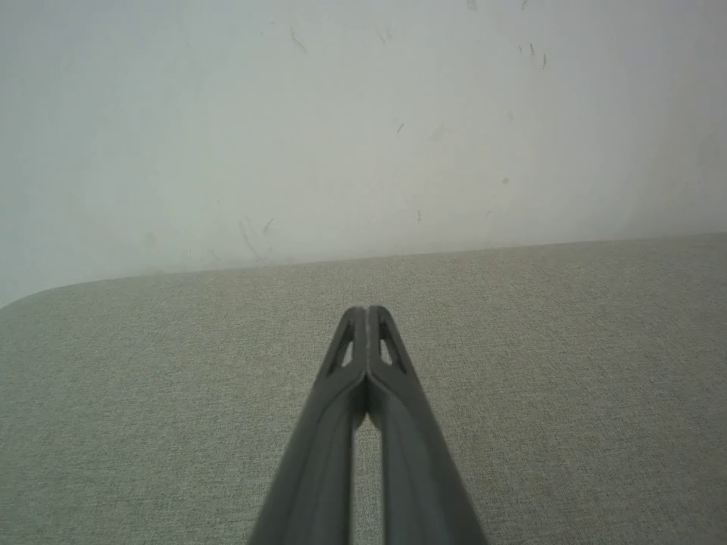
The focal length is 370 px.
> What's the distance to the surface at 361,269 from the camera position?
16.3 inches
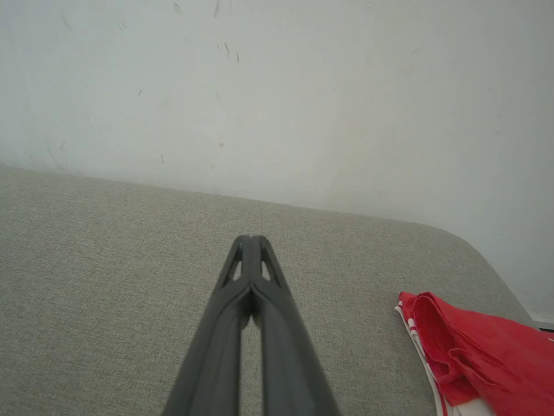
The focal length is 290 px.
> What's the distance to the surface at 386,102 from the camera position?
18.9 inches
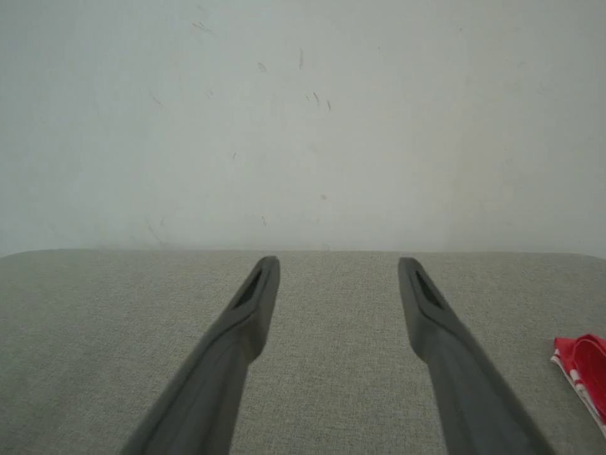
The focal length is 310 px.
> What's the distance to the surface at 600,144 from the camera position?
15.5 inches
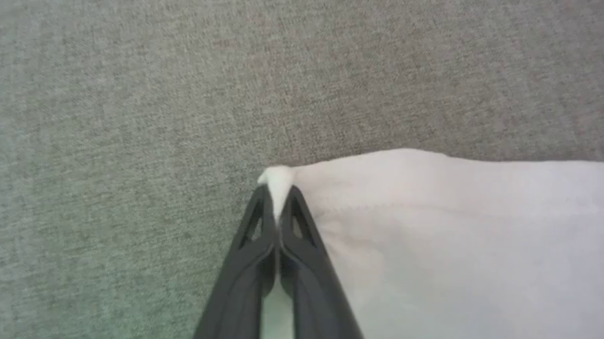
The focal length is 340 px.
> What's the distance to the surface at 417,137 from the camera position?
4.8 inches
